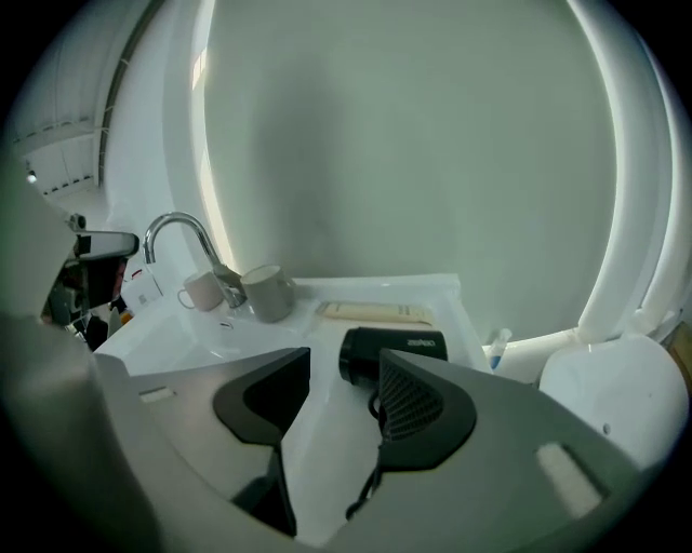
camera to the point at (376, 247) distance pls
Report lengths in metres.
About 0.434 metres
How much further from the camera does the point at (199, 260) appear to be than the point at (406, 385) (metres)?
About 0.389 metres
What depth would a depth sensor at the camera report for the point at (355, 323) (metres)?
About 0.286 metres
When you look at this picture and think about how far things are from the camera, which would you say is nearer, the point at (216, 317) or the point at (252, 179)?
The point at (216, 317)
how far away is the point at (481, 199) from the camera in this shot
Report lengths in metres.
About 0.313 metres
